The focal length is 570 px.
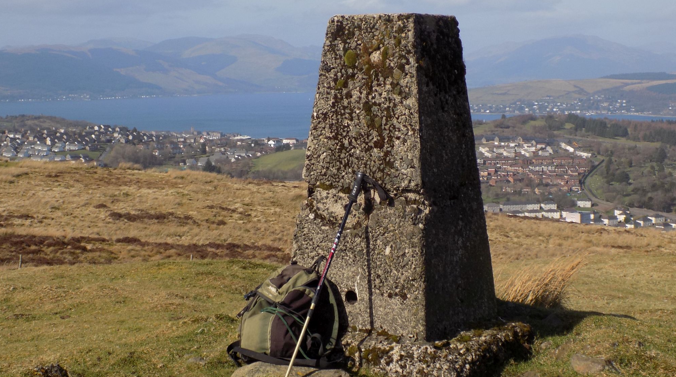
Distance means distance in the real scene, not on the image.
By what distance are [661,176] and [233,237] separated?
73.5m

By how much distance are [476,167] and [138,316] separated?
5610mm

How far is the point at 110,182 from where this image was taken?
31288 millimetres

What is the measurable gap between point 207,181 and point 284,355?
30792 millimetres

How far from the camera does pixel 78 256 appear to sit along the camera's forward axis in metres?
16.2

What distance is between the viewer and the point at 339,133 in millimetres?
5286

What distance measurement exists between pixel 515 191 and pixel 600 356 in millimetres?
60108

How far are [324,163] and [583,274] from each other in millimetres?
11223

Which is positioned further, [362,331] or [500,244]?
[500,244]

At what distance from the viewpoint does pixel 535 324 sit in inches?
235

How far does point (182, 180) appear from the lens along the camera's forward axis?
34.0 m

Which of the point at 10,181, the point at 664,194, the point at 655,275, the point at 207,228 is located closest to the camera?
the point at 655,275

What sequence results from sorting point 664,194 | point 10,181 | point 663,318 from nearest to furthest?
point 663,318
point 10,181
point 664,194

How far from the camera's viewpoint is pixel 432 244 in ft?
16.4

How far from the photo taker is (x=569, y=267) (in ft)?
27.8

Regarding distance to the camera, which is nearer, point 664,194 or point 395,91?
point 395,91

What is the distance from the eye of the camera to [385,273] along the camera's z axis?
508cm

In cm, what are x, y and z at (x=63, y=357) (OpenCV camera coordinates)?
(-276, 170, 568)

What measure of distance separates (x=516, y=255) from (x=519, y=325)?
1515 centimetres

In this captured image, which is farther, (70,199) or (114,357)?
(70,199)

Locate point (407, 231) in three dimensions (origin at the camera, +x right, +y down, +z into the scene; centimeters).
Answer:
(61, 37, 496)

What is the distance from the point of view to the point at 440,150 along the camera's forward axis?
5155mm

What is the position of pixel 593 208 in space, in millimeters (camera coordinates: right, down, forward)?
(23870, 1842, 52951)
